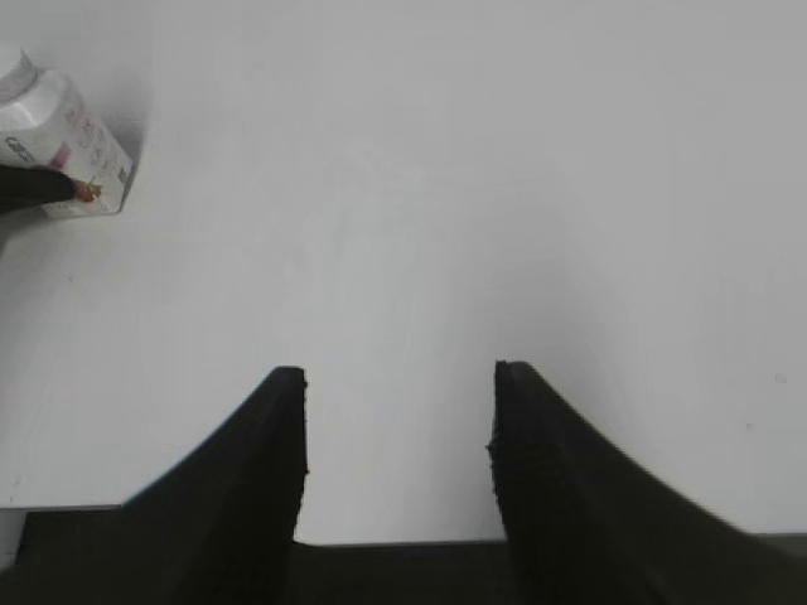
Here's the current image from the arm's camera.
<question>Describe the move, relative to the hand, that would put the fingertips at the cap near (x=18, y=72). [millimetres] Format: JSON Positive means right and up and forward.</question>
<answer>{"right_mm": -228, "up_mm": 31, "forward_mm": 306}</answer>
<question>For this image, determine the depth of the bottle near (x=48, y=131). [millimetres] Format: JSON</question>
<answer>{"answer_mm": 397}</answer>
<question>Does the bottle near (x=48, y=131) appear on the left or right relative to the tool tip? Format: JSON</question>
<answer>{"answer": "left"}</answer>
